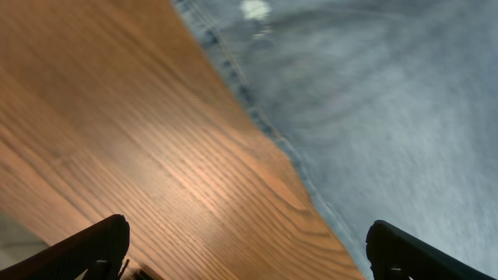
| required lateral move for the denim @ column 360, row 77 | right |
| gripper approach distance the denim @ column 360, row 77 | 15 centimeters |
